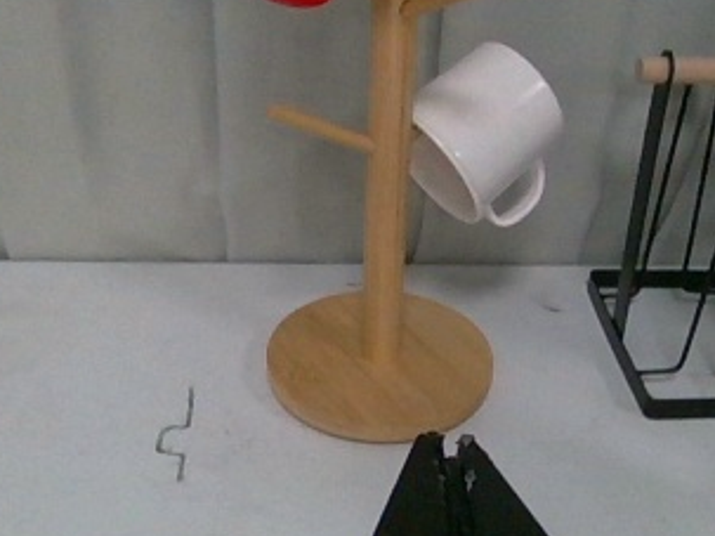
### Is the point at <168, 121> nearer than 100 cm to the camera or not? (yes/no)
Yes

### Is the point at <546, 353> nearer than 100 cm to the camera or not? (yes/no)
Yes

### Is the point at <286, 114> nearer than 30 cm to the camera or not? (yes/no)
No

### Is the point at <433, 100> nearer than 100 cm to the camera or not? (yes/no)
Yes

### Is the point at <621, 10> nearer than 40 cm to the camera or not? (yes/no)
No

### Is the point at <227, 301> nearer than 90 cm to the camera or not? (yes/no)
Yes

